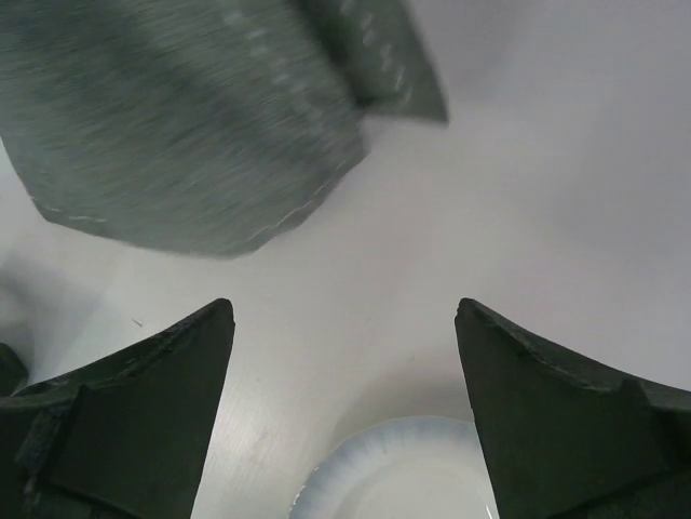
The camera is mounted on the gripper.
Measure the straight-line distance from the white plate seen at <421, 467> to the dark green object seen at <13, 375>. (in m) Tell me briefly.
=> approx 0.320 m
